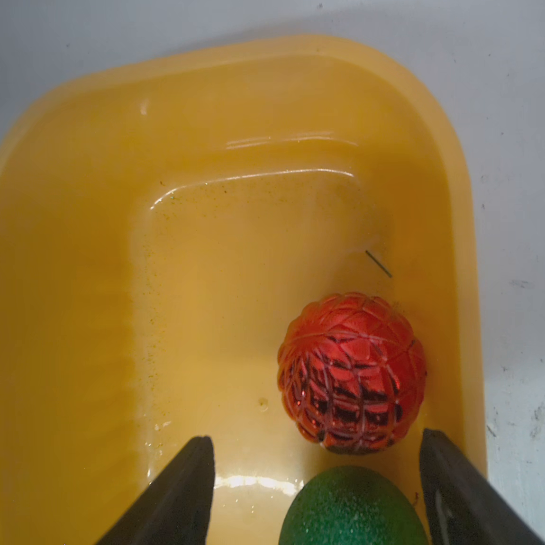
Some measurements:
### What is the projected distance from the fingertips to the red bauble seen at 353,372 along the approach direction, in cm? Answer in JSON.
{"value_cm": 1.9}

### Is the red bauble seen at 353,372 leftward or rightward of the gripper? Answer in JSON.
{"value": "right"}

